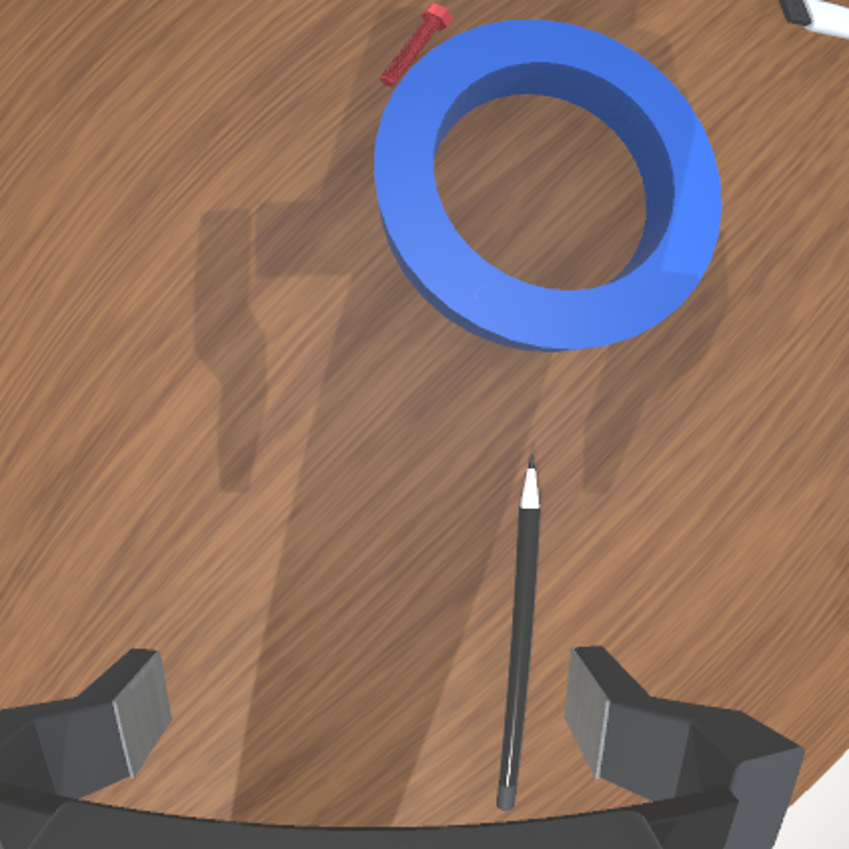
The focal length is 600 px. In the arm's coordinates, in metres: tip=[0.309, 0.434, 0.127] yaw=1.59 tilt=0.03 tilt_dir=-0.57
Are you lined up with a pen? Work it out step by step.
Pen: pixel (519, 639)
Spot straight below the gripper: (373, 614)
Offset right in the image ≈ 0.051 m
Offset up in the image ≈ -0.008 m
Image right, in the arm's axes = (cos(yaw), sin(yaw)) = (cos(1.59), sin(1.59)) = (-0.019, 1.000)
Image up, in the arm's axes = (-sin(yaw), cos(yaw)) = (-1.000, -0.019)
Move = offset right · image right + offset up · image up = 0.051 · (-0.019, 1.000) + (-0.008) · (-1.000, -0.019) = (0.007, 0.051) m
Goal = tip + move = (0.309, 0.434) + (0.007, 0.051) = (0.316, 0.485) m
Length of the move = √(0.007² + 0.051²) = 0.051 m
Lined up (within 0.02 m)? 0.051 ≥ 0.02, so no
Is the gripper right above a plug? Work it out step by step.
Plug: pixel (819, 17)
Spot straight below the gripper: (373, 614)
Offset right in the image ≈ 0.191 m
Offset up in the image ≈ 0.245 m
Image right, in the arm's axes = (cos(yaw), sin(yaw)) = (cos(1.59), sin(1.59)) = (-0.019, 1.000)
Image up, in the arm's axes = (-sin(yaw), cos(yaw)) = (-1.000, -0.019)
Move = offset right · image right + offset up · image up = 0.191 · (-0.019, 1.000) + 0.245 · (-1.000, -0.019) = (-0.249, 0.186) m
Goal = tip + move = (0.309, 0.434) + (-0.249, 0.186) = (0.060, 0.620) m
Length of the move = √((-0.249)² + 0.186²) = 0.311 m
Lined up (within 0.02 m)? 0.311 ≥ 0.02, so no
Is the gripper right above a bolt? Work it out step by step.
Bolt: pixel (417, 43)
Spot straight below the gripper: (373, 614)
Offset right in the image ≈ 0.018 m
Offset up in the image ≈ 0.199 m
Image right, in the arm's axes = (cos(yaw), sin(yaw)) = (cos(1.59), sin(1.59)) = (-0.019, 1.000)
Image up, in the arm's axes = (-sin(yaw), cos(yaw)) = (-1.000, -0.019)
Move = offset right · image right + offset up · image up = 0.018 · (-0.019, 1.000) + 0.199 · (-1.000, -0.019) = (-0.199, 0.014) m
Goal = tip + move = (0.309, 0.434) + (-0.199, 0.014) = (0.110, 0.448) m
Length of the move = √((-0.199)² + 0.014²) = 0.199 m
Lined up (within 0.02 m)? 0.199 ≥ 0.02, so no
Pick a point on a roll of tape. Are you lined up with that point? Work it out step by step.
Roll of tape: pixel (593, 89)
Spot straight below the gripper: (373, 614)
Offset right in the image ≈ 0.075 m
Offset up in the image ≈ 0.180 m
Image right, in the arm's axes = (cos(yaw), sin(yaw)) = (cos(1.59), sin(1.59)) = (-0.019, 1.000)
Image up, in the arm's axes = (-sin(yaw), cos(yaw)) = (-1.000, -0.019)
Move = offset right · image right + offset up · image up = 0.075 · (-0.019, 1.000) + 0.180 · (-1.000, -0.019) = (-0.181, 0.072) m
Goal = tip + move = (0.309, 0.434) + (-0.181, 0.072) = (0.128, 0.506) m
Length of the move = √((-0.181)² + 0.072²) = 0.195 m
Lined up (within 0.02 m)? 0.195 ≥ 0.02, so no
